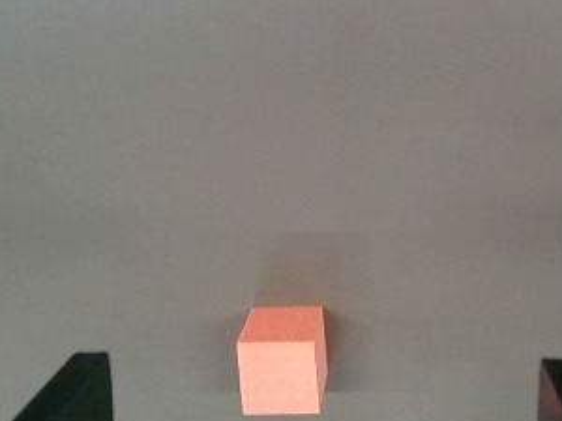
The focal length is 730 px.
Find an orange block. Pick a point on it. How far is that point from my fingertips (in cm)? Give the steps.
Where the fingertips would meet: at (331, 371), depth: about 16.4 cm
Orange block: at (281, 343), depth: about 54.9 cm
Ahead = object depth - fingertip depth = 54.9 - 16.4 = 38.5 cm
Right of the fingertips: about -6.3 cm
Down from the fingertips: about 11.9 cm
Straight-line distance = sqrt(ahead^2 + right^2 + down^2) = sqrt(38.5^2 + (-6.3)^2 + 11.9^2) = 40.8 cm
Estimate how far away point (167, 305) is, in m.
0.60
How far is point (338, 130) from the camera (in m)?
0.56
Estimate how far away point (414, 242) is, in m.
0.58
